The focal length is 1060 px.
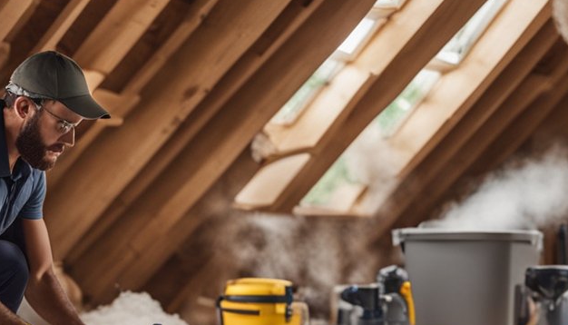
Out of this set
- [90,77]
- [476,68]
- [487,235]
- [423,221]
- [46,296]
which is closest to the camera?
[46,296]

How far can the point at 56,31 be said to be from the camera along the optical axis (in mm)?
3144

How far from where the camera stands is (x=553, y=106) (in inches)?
260

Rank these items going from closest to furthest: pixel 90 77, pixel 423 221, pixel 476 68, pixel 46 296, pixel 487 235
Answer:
pixel 46 296 → pixel 90 77 → pixel 487 235 → pixel 476 68 → pixel 423 221

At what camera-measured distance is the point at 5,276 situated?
2674 mm

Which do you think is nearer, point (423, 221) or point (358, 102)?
point (358, 102)

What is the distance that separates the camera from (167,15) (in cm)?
357

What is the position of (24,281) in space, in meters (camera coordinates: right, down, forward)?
(-0.65, 0.30, 2.71)

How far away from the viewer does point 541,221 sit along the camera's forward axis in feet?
22.9

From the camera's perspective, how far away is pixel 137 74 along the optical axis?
3.65 metres

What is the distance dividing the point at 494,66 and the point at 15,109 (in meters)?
3.19

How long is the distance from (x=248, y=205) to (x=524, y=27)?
1617mm

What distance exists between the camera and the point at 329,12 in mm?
3980

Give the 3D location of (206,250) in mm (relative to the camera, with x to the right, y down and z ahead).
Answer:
(-351, 399, 4832)

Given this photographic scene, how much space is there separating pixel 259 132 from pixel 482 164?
2.71 m

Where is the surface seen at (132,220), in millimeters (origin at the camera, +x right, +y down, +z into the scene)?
(-605, 234, 4305)

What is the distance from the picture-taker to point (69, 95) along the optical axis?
2529 millimetres

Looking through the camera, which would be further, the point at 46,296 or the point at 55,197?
the point at 55,197

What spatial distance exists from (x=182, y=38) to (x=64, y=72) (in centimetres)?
107

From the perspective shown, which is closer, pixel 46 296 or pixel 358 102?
pixel 46 296

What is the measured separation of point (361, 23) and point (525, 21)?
1118mm

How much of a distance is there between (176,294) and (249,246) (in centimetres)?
42

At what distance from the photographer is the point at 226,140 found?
411 cm
